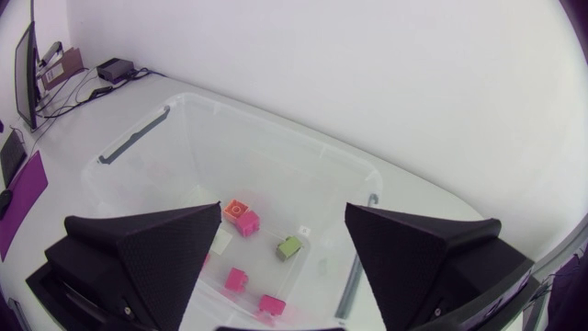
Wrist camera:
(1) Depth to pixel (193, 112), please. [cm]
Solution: Around 26.3 cm
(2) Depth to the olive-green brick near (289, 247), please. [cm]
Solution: Around 27.5 cm
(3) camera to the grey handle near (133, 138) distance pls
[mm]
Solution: Around 208 mm
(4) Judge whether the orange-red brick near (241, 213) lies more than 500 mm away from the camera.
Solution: Nope
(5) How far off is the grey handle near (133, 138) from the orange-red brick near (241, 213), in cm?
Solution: Around 19.9 cm
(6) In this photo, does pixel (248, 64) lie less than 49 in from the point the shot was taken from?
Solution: Yep
